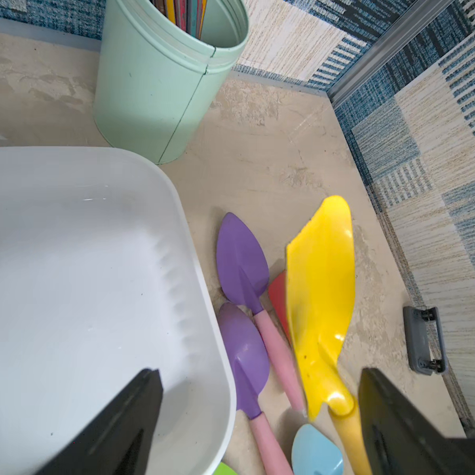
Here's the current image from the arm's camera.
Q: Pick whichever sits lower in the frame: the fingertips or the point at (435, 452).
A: The point at (435, 452) is lower in the frame.
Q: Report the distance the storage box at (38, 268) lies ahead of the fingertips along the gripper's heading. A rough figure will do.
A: 12 cm in the pointing direction.
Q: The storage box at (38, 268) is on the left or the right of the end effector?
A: Left for the storage box at (38, 268).
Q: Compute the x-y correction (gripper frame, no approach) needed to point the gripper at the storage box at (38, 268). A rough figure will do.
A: Shift 18 cm left and 4 cm down.
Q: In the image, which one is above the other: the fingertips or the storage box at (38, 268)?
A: In the image, the storage box at (38, 268) is above the fingertips.
